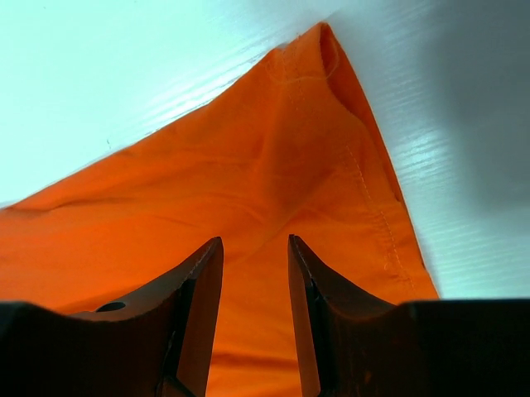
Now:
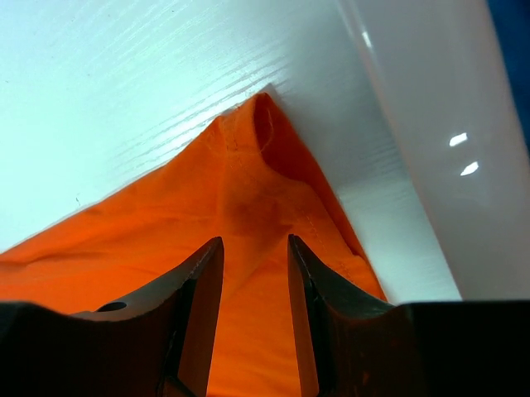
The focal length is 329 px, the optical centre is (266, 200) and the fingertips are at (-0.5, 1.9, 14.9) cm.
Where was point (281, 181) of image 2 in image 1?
[334, 119]
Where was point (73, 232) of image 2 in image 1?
[102, 176]
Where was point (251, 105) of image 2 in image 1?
[316, 31]
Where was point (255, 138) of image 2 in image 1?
[322, 63]
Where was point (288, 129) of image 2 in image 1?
[346, 64]
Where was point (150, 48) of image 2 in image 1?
out of view
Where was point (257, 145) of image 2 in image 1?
[323, 71]
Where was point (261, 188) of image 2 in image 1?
[312, 126]
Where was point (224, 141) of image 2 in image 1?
[283, 72]
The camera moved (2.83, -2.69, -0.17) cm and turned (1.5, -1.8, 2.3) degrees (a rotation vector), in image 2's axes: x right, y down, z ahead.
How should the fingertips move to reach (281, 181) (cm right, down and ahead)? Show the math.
Same point in image 1: (334, 119)
Lens distortion: small
With the camera's turn undone = (334, 119) rotated by (-1.5, 1.8, -2.3) degrees = (341, 125)
Disparity in x = 341 − 281 = 60 px
Pixels from centre = 341 − 266 = 75 px
Depth = (focal length × move right − pixels from centre × move ahead) / disparity = (329 × 2.83 − 75 × (-0.17)) / 60 = (931.07 − (-12.75)) / 60 = 943.82 / 60 = 15.7 cm
Right of the camera = (x − centre x) × depth / focal length = (281 − 266) × 15.7 / 329 = 0.7 cm
Down from the camera = (y − centre y) × depth / focal length = (181 − 200) × 15.7 / 329 = -0.9 cm
Offset = (right, down, depth) − fingertips = (0.7, -0.9, 15.7) − (-0.5, 1.9, 14.9) = (1.2, -2.8, 0.8) cm
Between the fingers? no
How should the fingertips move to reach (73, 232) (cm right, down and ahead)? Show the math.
Same point in image 1: (102, 176)
Lens distortion: small
With the camera's turn undone = (102, 176) rotated by (-1.5, 1.8, -2.3) degrees = (114, 191)
Disparity in x = 114 − 73 = 41 px
Pixels from centre = 114 − 266 = -152 px
Depth = (focal length × move right − pixels from centre × move ahead) / disparity = (329 × 2.83 − (-152) × (-0.17)) / 41 = (931.07 − 25.84) / 41 = 905.23 / 41 = 22.1 cm
Right of the camera ≈ -13.2 cm
Down from the camera ≈ 2.2 cm
Offset = (right, down, depth) − fingertips = (-13.2, 2.2, 22.1) − (-0.5, 1.9, 14.9) = (-12.7, 0.3, 7.2) cm
Between the fingers? no
